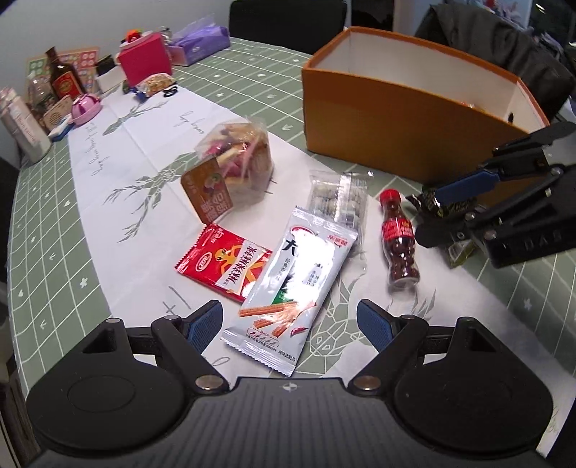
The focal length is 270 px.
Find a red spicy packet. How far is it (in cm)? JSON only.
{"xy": [223, 260], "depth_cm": 24.8}
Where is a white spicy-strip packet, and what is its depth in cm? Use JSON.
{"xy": [270, 327], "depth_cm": 20.4}
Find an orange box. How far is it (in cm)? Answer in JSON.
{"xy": [421, 111], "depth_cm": 21.5}
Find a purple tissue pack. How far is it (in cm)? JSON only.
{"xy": [201, 38], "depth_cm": 53.5}
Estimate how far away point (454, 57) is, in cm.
28.9
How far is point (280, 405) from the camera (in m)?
0.053
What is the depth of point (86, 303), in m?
0.246
